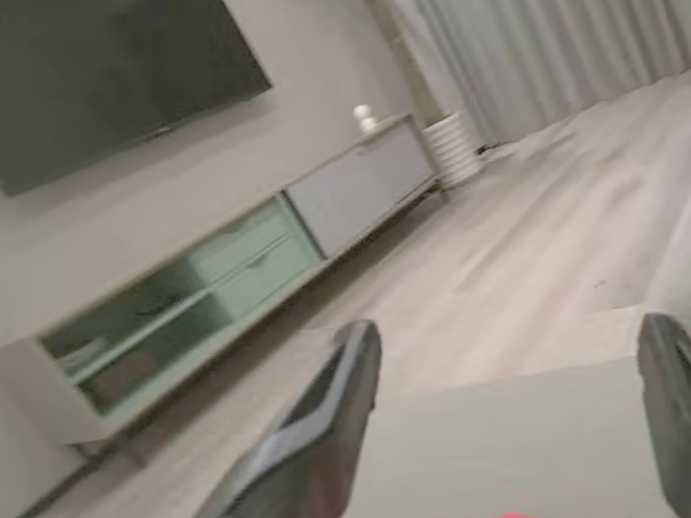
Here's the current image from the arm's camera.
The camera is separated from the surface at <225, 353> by 2.77 meters.
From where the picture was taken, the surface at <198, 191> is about 2.73 meters away.
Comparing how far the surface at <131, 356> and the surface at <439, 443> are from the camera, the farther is the surface at <131, 356>.
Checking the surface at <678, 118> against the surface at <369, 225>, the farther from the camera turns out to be the surface at <369, 225>.
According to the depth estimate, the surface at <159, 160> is 2.66 meters from the camera.
